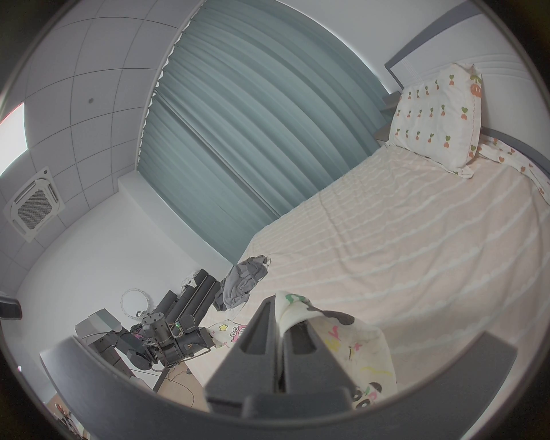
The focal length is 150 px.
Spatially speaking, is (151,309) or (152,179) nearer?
(151,309)

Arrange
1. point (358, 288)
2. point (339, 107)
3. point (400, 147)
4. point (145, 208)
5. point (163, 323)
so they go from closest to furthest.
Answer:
point (163, 323) → point (358, 288) → point (400, 147) → point (339, 107) → point (145, 208)

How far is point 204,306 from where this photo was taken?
2.111 metres

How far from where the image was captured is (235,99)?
120.4 cm

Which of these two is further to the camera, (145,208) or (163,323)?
(145,208)

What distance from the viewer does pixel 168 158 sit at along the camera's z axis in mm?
1859

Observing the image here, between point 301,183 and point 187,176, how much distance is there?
1632 mm

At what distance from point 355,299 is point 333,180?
50.21 inches

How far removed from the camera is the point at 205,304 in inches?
84.44

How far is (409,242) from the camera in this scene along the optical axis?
32.3 centimetres

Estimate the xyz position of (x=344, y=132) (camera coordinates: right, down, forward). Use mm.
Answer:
(619, -772, 1126)

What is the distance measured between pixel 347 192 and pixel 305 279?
0.568 m

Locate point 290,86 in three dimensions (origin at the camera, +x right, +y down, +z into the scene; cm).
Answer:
(13.8, -117.2, 102.5)

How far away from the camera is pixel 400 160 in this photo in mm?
577

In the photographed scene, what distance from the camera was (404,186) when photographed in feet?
1.527

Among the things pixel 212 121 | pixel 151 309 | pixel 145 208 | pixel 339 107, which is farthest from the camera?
pixel 145 208

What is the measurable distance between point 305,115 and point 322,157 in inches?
16.51

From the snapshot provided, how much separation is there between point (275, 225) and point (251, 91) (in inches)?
52.66

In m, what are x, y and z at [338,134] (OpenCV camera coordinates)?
(0.569, -0.762, 1.156)

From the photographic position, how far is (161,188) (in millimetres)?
2285

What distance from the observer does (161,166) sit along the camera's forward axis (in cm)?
199.4

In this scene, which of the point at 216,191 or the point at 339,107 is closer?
the point at 339,107

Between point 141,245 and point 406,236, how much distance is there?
335.3 cm
